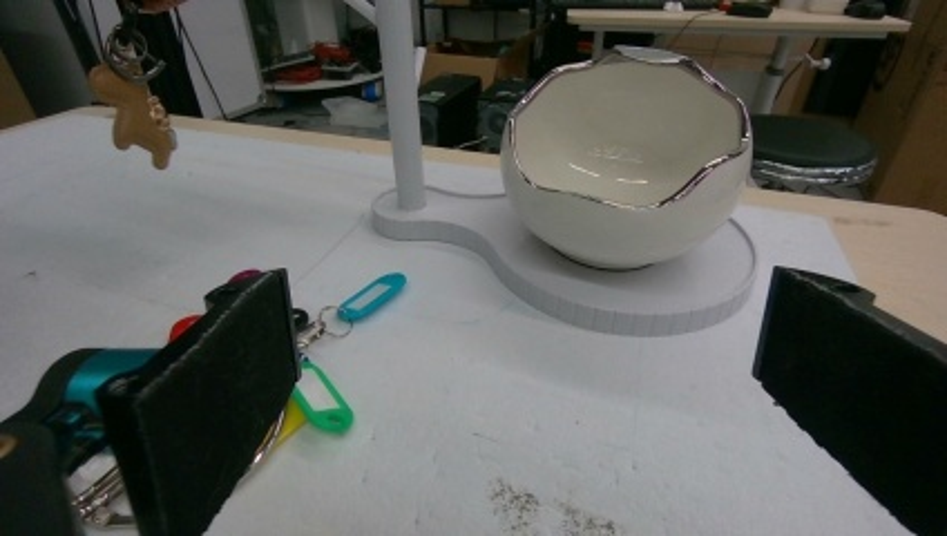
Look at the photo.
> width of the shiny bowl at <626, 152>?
I'd put it at 5.0 inches.
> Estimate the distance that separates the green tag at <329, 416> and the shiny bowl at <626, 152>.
Around 9.2 inches, point to point.
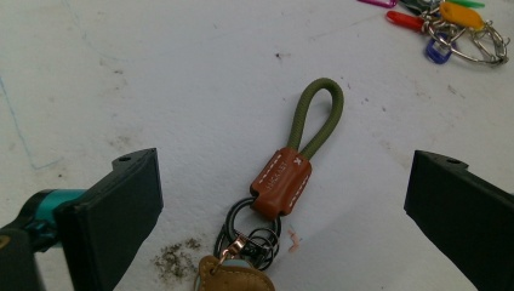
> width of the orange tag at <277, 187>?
I'd put it at 0.9 inches.
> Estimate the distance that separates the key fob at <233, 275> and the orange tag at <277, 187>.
Around 1.8 inches, point to point.
